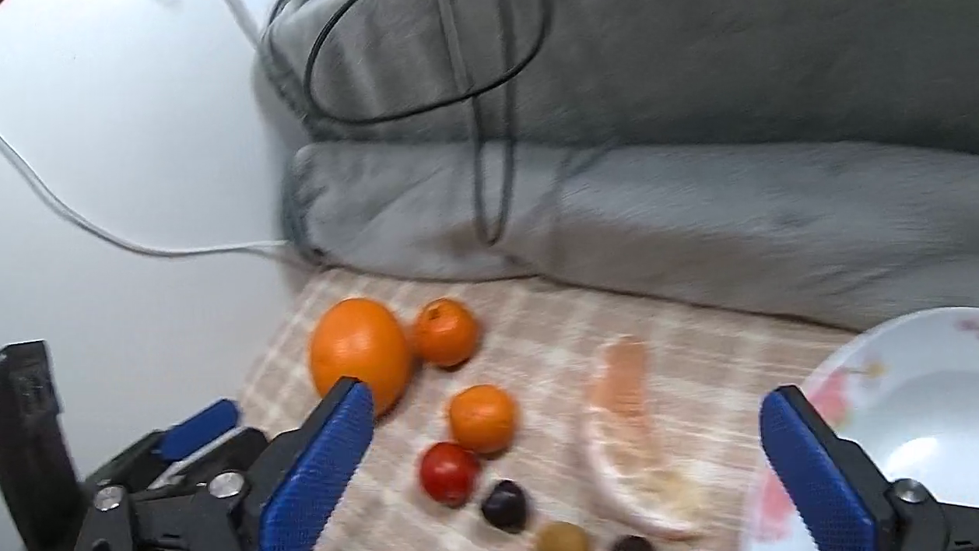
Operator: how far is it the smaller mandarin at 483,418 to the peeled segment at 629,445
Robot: 7.1 centimeters.
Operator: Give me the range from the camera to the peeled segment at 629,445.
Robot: 19.4 centimeters.
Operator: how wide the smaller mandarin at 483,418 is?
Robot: 3.7 centimeters.
